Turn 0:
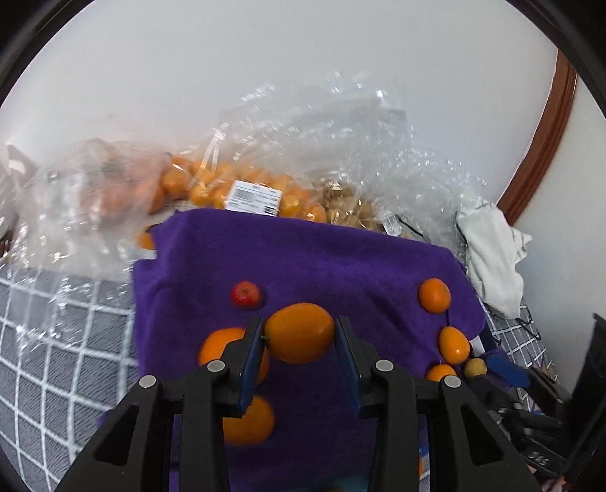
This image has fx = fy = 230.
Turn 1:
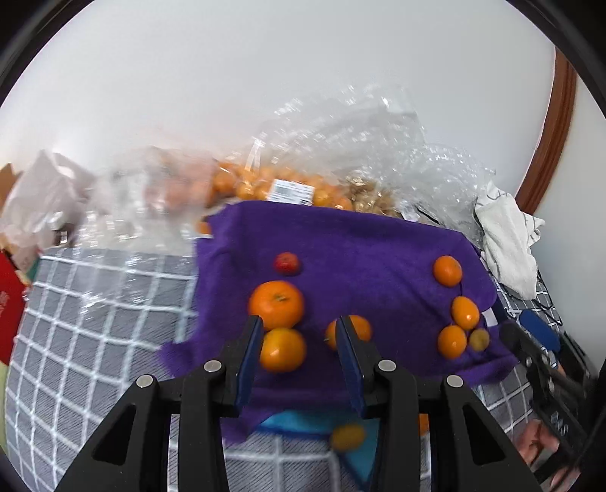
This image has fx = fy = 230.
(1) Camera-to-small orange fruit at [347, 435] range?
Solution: 12.7 cm
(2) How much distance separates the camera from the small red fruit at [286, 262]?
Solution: 22.6 cm
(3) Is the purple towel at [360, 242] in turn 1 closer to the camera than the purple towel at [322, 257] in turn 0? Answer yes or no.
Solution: no
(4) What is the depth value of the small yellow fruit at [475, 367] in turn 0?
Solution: 16.6 cm
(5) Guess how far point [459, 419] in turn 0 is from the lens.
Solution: 4.5 cm
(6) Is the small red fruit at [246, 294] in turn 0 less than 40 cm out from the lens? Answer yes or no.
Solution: yes
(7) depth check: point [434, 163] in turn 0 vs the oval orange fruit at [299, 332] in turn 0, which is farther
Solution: point [434, 163] in turn 0
